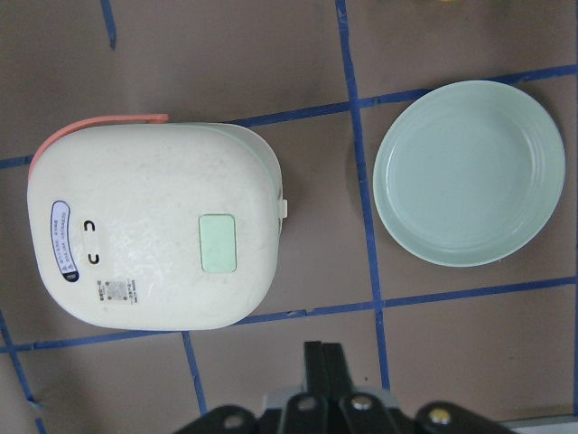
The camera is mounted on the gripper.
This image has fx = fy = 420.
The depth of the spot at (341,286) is 511 millimeters.
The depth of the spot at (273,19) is 438 millimeters.
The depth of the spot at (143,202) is 301 millimeters.
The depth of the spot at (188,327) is 332 millimeters.
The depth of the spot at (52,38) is 452 millimeters.
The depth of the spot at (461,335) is 521 millimeters.
